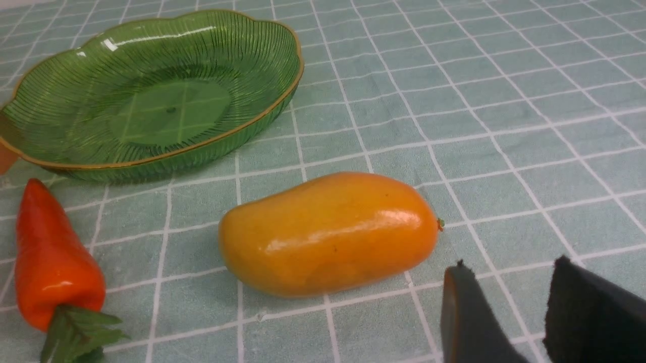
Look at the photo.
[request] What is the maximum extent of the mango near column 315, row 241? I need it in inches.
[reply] about 4.4 inches
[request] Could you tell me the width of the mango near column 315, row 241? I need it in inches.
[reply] about 2.5 inches
